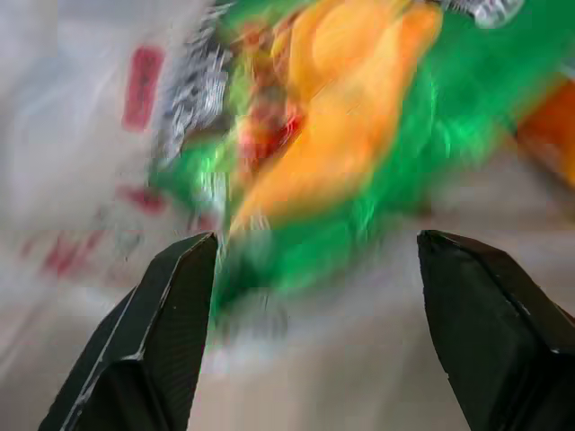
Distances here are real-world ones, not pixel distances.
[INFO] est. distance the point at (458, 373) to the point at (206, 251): 2.6 inches.
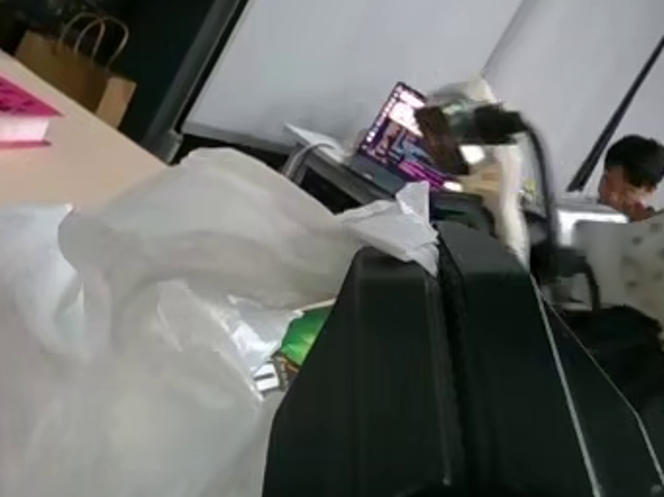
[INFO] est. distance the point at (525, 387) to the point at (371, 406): 0.5 inches.
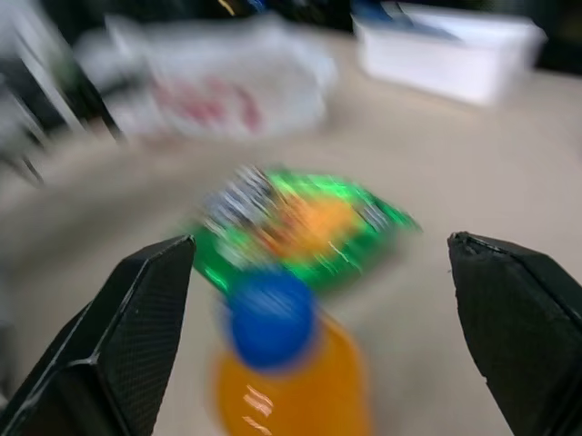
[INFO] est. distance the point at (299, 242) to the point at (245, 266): 1.6 inches.
